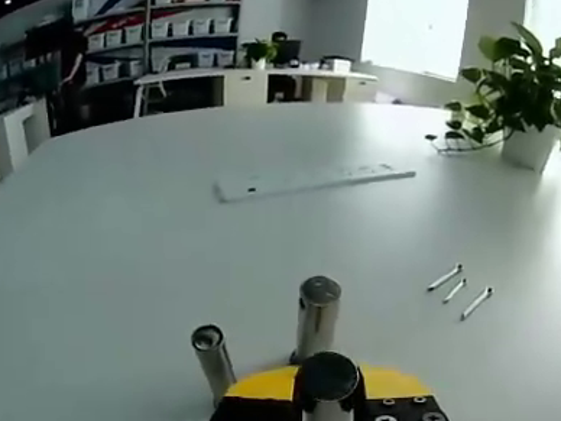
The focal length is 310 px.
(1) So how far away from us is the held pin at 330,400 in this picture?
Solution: 8.2 cm
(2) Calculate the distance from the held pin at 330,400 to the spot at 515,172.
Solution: 68.1 cm
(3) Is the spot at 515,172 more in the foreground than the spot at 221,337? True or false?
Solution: false
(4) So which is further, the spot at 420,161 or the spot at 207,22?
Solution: the spot at 207,22
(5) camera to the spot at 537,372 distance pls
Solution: 13.7 cm
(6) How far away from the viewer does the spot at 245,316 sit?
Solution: 20.2 cm
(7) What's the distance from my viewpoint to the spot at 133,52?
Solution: 417.5 cm
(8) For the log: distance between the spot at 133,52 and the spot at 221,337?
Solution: 545.0 cm
